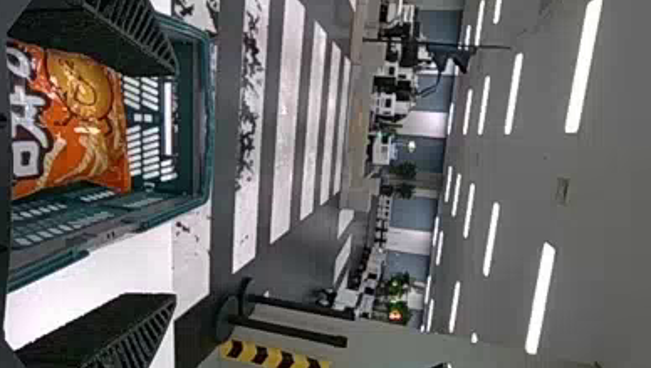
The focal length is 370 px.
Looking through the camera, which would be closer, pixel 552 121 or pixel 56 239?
pixel 56 239

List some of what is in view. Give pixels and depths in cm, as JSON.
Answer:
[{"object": "crate", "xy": [205, 125], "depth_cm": 42.5}, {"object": "orange bag", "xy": [86, 131], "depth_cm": 36.5}]

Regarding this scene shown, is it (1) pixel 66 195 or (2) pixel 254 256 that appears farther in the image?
(2) pixel 254 256

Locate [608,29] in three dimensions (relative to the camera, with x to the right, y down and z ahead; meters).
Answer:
(2.442, -1.339, 3.192)

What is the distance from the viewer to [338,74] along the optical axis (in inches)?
210.69

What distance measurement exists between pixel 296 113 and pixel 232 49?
1420 mm

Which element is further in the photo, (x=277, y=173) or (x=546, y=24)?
(x=546, y=24)

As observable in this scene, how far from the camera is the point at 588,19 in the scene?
138.43 inches

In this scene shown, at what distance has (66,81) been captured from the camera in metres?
0.346

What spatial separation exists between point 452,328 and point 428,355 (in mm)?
6524

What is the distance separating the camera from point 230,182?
2.459m

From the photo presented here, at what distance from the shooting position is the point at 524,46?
566.5cm

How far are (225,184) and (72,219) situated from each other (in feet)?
6.896

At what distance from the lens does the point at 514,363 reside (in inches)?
105.28

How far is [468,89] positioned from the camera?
1053.7 cm

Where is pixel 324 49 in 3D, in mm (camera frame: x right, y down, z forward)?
(-15, -1654, 4472)

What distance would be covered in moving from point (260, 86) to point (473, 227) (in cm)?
634.8

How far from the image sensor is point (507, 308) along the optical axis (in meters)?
4.917
